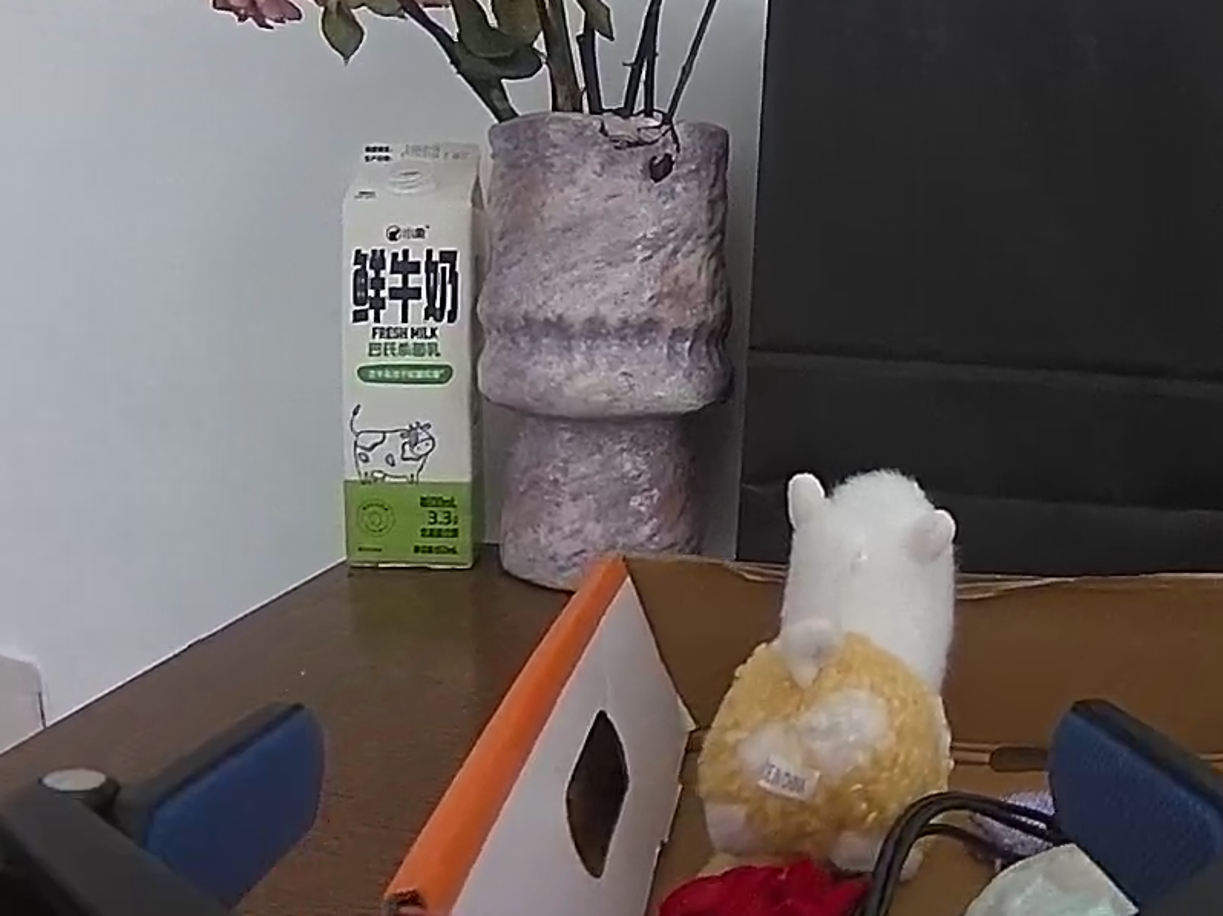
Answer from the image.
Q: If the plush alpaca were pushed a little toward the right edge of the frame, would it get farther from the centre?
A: yes
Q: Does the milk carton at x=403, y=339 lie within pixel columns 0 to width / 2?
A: yes
